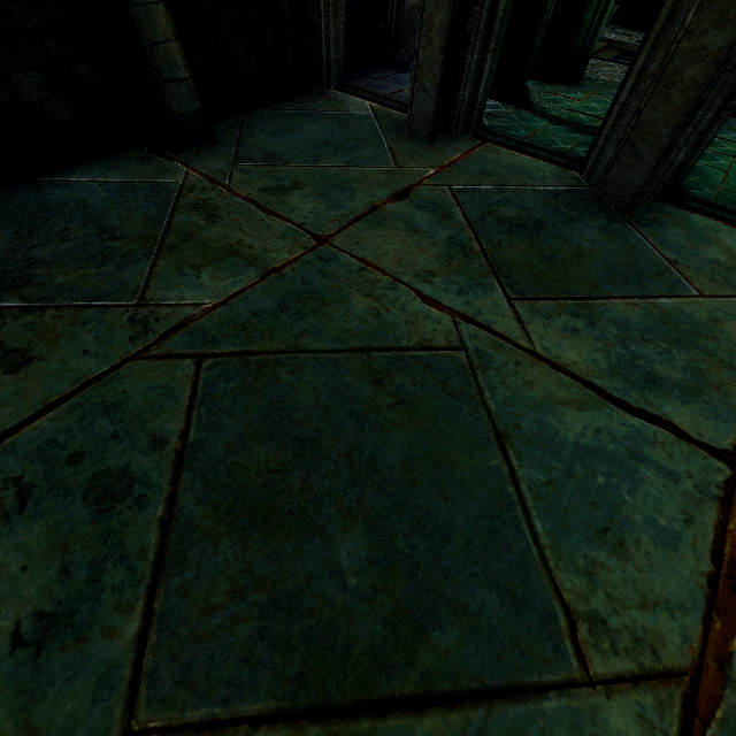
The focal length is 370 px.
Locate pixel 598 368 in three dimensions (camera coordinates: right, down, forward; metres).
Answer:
(2.07, 0.01, 3.30)

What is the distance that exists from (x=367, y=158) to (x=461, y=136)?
1.95 m

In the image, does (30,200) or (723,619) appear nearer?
(723,619)

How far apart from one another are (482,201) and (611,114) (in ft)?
7.28

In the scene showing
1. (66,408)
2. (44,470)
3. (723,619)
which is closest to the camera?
(723,619)

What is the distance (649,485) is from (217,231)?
4790mm

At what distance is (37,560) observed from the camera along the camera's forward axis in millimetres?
2174

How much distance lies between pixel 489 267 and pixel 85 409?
4021 mm

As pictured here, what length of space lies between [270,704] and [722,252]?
6376 mm

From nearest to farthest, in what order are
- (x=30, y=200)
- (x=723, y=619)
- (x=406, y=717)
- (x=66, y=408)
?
(x=406, y=717)
(x=723, y=619)
(x=66, y=408)
(x=30, y=200)

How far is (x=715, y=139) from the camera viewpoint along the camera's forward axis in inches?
289

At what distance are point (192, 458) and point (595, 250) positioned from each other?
4.85m

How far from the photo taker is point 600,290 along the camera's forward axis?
3.97 metres

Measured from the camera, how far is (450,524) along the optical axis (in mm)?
2410

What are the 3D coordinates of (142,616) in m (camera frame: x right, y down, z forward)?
(-1.25, 1.38, 2.03)

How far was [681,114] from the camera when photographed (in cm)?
415

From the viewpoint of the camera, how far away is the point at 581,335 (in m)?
3.54

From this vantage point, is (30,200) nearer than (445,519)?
No

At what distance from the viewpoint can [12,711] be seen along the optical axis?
1782 millimetres

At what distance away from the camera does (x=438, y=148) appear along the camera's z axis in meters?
6.02

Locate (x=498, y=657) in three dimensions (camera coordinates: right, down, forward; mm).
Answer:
(709, 1572, 2000)

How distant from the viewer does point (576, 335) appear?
3.54 m

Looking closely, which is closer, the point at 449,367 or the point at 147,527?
the point at 147,527
